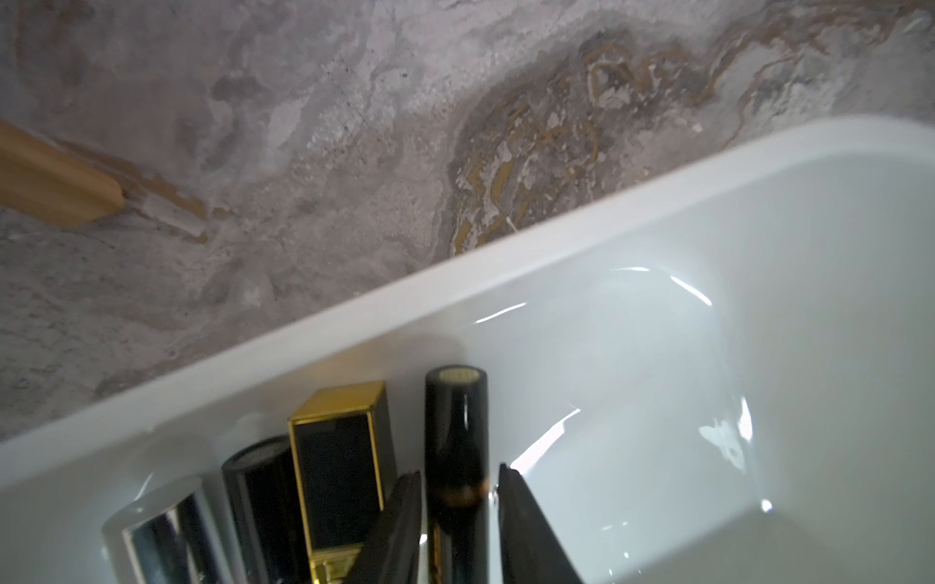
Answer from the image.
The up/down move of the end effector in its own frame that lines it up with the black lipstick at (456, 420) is 2cm up.
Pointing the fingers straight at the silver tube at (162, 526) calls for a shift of 8cm left and 1cm down.
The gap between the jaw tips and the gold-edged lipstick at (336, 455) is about 4cm.
